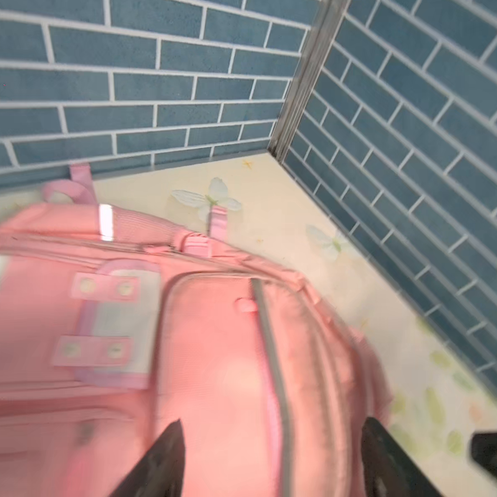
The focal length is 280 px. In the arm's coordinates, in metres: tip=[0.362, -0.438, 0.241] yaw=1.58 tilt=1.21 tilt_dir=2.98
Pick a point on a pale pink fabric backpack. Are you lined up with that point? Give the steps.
Pale pink fabric backpack: pixel (93, 325)
Where the gripper would land if it went straight down: (187, 475)
Error right in the image ~ -0.101 m
Error up in the image ~ 0.101 m
Image right, in the arm's axes = (cos(yaw), sin(yaw)) = (cos(1.58), sin(1.58)) = (-0.009, 1.000)
Image up, in the arm's axes = (-sin(yaw), cos(yaw)) = (-1.000, -0.009)
Move = error right * image right + error up * image up = -0.101 * (-0.009, 1.000) + 0.101 * (-1.000, -0.009) = (-0.100, -0.102) m
Goal = tip + move = (0.362, -0.438) + (-0.100, -0.102) = (0.262, -0.540) m
Distance to move = sqrt((-0.100)**2 + (-0.102)**2) = 0.143 m
Lined up (within 0.02 m)? 0.143 >= 0.02, so no
